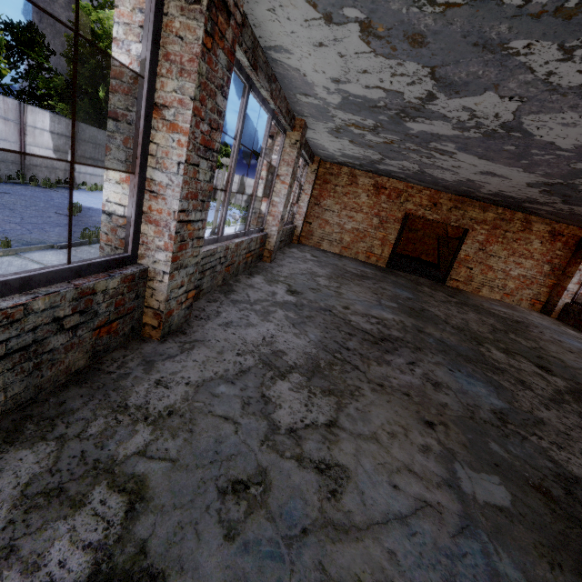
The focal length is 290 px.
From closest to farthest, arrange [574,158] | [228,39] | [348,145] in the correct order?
[228,39]
[574,158]
[348,145]

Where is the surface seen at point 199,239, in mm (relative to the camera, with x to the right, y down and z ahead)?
(-943, -530, 3004)

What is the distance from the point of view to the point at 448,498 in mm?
1967

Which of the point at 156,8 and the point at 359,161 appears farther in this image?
the point at 359,161

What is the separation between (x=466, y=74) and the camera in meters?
2.94

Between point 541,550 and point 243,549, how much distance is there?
1.84m

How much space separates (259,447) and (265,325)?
192 cm

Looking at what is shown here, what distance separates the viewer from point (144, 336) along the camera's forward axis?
111 inches

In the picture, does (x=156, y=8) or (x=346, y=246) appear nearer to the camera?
(x=156, y=8)

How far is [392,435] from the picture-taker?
2.42m

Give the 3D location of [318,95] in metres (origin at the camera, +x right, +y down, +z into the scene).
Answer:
(0.44, -3.09, 4.59)

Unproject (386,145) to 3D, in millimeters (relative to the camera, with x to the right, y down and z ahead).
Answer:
(2119, -3234, 6488)

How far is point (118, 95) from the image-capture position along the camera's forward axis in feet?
7.49

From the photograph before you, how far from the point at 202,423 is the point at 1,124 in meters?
19.3

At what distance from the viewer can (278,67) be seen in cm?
400

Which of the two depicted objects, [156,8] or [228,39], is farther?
[228,39]

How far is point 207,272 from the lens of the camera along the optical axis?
4004 mm

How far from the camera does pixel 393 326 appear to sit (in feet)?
16.5

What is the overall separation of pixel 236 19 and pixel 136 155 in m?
1.45

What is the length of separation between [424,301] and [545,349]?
257 centimetres

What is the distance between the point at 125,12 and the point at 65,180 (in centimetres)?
1993

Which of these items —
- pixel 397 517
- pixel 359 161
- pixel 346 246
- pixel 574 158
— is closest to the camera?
pixel 397 517

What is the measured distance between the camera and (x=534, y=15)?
202cm
